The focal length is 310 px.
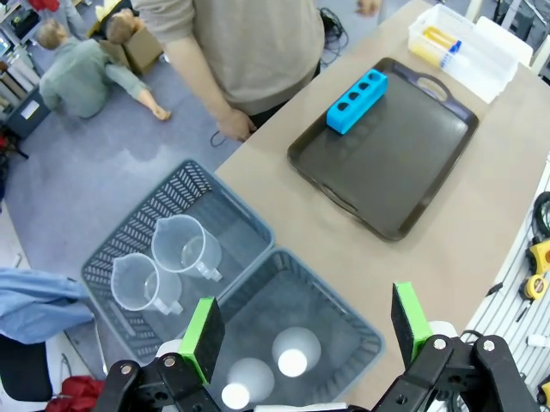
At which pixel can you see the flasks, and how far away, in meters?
(292,352), 0.392 meters

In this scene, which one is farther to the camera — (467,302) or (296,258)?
(467,302)

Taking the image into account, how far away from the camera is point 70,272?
1.608 metres

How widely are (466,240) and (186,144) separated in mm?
1613

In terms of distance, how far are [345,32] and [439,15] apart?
1412 millimetres

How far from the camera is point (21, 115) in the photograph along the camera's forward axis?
6.157ft

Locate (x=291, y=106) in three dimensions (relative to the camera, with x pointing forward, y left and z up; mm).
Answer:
(687, -33, 241)

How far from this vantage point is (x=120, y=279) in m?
0.486

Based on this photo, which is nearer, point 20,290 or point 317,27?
point 317,27

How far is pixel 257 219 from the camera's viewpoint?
479 mm

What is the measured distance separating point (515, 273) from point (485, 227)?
233mm

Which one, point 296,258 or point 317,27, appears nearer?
point 296,258

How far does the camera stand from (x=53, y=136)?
2011mm

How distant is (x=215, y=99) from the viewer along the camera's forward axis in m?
0.696

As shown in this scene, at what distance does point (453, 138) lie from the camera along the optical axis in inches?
24.33

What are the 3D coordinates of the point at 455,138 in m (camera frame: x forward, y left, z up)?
(0.617, -0.406, 0.165)

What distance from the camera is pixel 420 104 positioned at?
0.654 m

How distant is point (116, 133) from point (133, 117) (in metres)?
0.163
